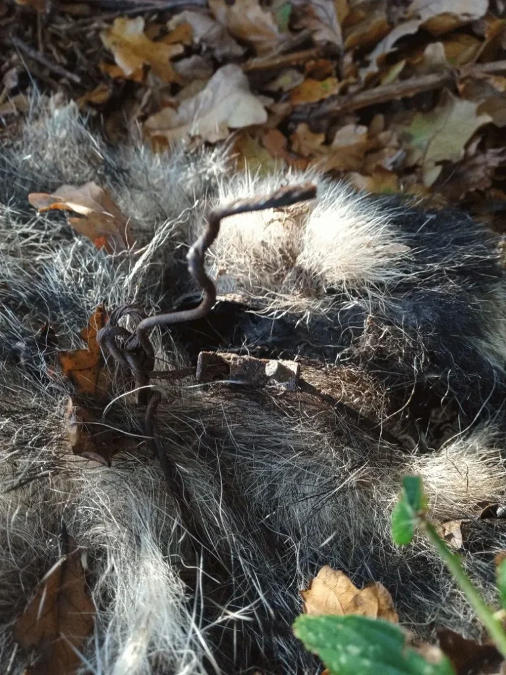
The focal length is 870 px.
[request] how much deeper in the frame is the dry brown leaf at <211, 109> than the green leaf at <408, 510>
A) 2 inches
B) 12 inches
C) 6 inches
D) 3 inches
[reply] B
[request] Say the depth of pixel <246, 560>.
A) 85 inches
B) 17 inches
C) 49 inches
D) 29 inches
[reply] B
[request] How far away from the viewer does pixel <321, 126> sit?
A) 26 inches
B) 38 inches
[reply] A
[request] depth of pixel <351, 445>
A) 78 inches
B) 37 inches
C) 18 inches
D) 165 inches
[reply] C
